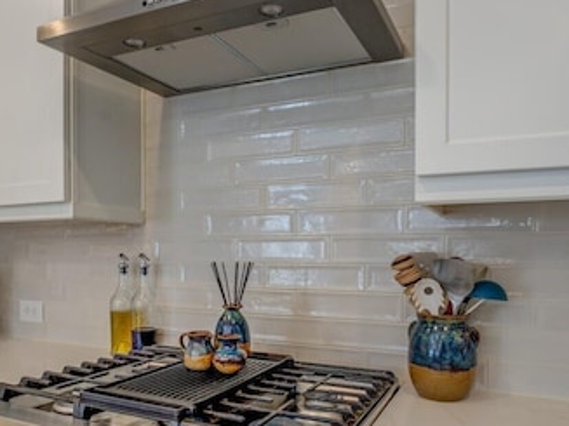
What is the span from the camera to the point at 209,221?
161cm

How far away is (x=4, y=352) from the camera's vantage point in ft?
5.61

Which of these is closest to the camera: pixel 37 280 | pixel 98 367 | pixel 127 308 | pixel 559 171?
pixel 559 171

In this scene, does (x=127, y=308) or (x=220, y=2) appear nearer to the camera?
(x=220, y=2)

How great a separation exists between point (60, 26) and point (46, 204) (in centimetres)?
57

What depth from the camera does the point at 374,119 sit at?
4.52ft

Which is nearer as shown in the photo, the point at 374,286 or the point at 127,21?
the point at 127,21

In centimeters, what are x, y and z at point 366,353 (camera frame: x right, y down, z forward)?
(24, 41, 136)

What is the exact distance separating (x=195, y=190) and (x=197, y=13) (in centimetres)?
69

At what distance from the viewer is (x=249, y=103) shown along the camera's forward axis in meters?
1.56

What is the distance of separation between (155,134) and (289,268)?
2.27ft

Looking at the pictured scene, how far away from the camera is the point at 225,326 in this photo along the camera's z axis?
1241 millimetres

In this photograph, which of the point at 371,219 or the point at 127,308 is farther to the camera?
the point at 127,308

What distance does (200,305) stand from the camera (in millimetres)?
1610

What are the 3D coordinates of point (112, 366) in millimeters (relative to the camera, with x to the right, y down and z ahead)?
(-481, 430, 1321)

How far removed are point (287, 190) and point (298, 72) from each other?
1.16 ft

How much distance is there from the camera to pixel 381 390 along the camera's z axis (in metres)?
1.13

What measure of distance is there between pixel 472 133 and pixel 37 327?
178 cm

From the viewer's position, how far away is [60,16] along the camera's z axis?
1479mm

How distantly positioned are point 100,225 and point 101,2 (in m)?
0.76

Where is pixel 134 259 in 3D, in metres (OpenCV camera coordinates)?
(-0.53, 0.17, 1.70)

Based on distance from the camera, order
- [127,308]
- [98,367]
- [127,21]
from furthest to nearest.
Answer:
1. [127,308]
2. [98,367]
3. [127,21]

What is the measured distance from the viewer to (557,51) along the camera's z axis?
0.92 m
